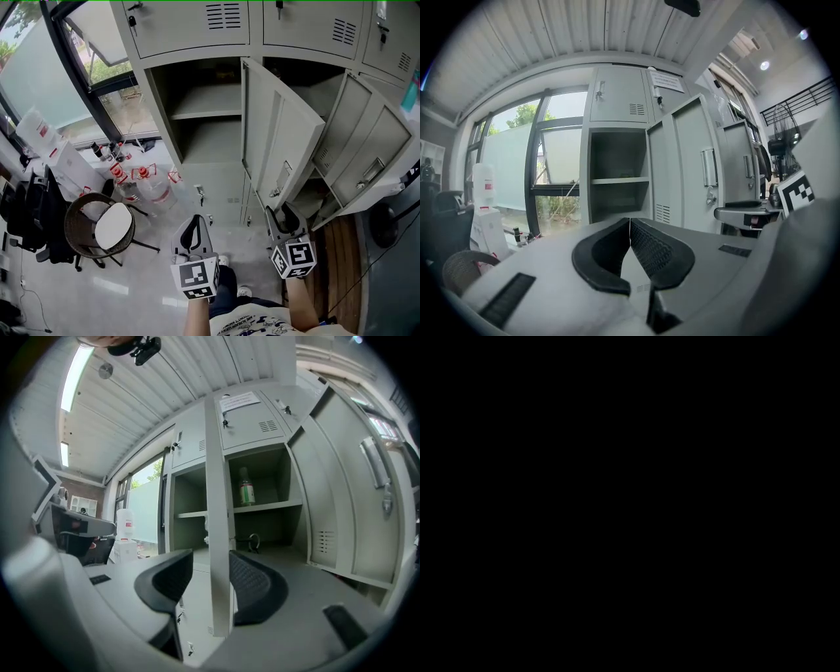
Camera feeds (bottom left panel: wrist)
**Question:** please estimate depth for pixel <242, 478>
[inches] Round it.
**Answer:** 18 in

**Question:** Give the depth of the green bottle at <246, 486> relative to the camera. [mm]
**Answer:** 419 mm

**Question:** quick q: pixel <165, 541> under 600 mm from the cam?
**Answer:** yes

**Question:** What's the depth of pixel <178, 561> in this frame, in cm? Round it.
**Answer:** 7 cm

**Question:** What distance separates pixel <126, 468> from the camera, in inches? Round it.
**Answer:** 89 in

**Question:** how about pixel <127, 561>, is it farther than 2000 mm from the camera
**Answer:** no

